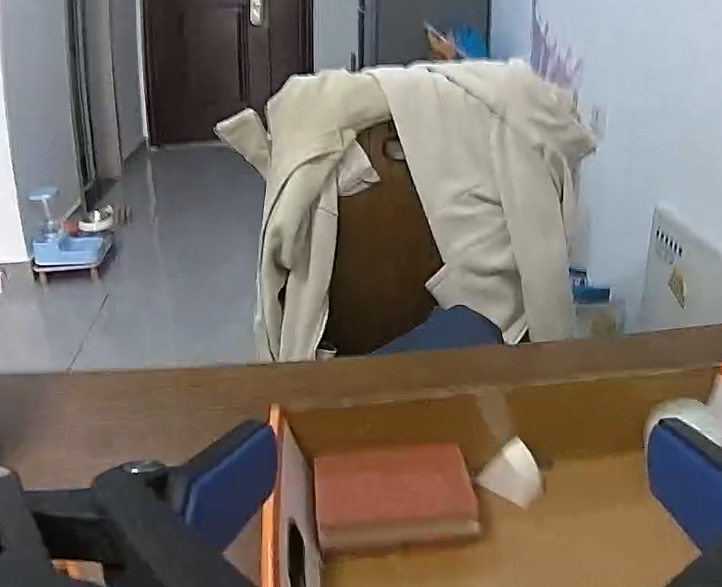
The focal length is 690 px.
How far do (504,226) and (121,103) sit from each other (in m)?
3.649

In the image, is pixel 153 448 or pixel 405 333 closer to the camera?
pixel 153 448

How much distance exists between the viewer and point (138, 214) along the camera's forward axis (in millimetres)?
3371

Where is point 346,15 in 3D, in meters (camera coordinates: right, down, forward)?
(-0.136, -1.862, 4.395)

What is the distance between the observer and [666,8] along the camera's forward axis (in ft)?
4.503

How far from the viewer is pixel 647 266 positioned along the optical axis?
5.109 feet

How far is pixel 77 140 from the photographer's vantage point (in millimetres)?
3339

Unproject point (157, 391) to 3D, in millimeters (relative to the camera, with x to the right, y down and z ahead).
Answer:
(-184, 87, 596)

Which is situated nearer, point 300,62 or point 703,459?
point 703,459

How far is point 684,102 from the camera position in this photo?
53.06 inches

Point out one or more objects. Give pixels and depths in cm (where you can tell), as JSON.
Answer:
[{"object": "beige coat", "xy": [430, 207], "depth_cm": 110.5}, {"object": "dark wooden table", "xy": [98, 393], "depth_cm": 59.4}, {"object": "clear crinkled wad", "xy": [680, 412]}]

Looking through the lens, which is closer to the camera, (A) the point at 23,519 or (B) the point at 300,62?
(A) the point at 23,519

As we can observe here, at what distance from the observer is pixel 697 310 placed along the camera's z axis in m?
1.349

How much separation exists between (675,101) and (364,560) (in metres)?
1.348

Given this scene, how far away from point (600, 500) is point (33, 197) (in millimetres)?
2713

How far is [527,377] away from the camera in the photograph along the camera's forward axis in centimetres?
59.8

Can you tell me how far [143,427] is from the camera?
1.798 feet

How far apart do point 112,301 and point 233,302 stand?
0.481 m
